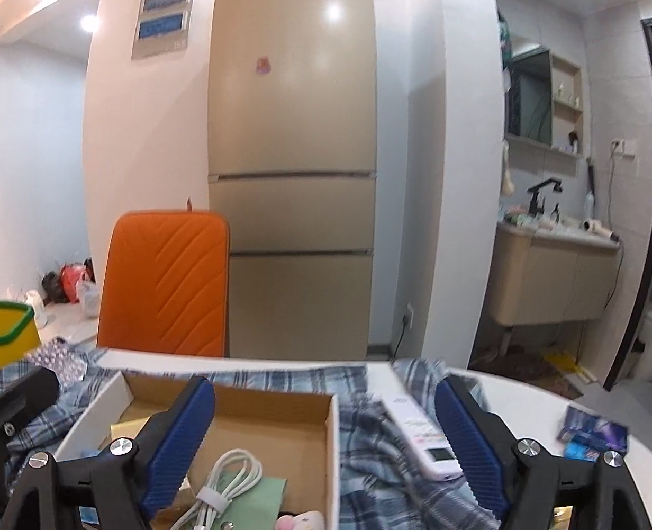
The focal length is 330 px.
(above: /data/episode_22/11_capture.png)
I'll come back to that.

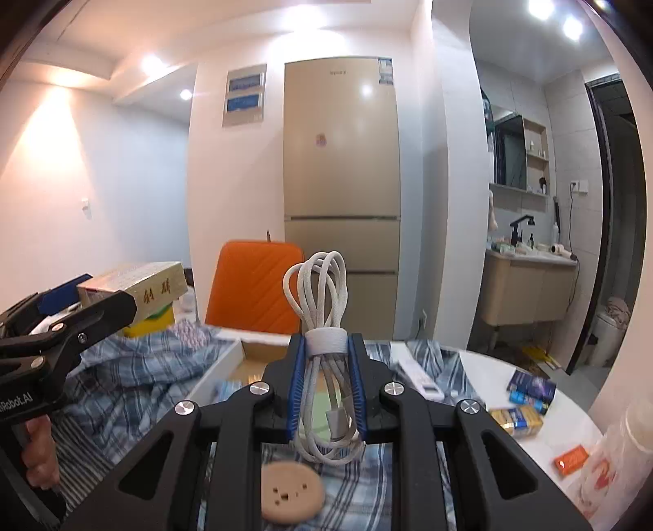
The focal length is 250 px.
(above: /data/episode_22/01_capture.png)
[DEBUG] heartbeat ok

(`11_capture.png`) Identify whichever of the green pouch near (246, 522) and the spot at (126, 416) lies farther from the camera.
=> The spot at (126, 416).
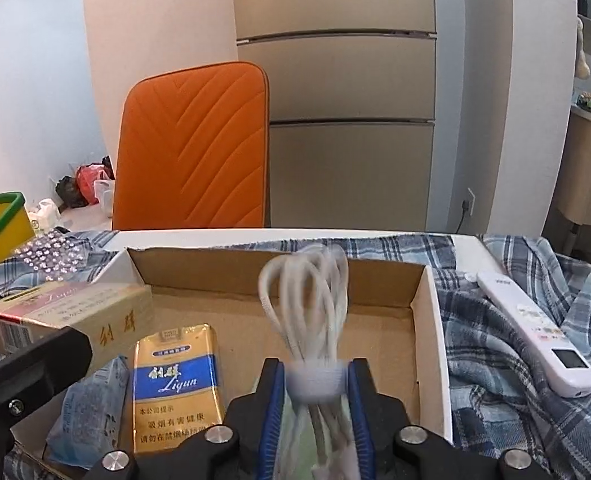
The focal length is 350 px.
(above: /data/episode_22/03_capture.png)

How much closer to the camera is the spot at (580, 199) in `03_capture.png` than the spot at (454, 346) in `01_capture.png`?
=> 13.2 in.
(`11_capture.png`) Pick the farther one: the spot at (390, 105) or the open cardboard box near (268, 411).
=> The spot at (390, 105).
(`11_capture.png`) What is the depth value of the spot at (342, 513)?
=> 8.0 in.
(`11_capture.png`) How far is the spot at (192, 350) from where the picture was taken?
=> 22.2 in.
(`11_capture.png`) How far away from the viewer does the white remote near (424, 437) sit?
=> 10.0 in.
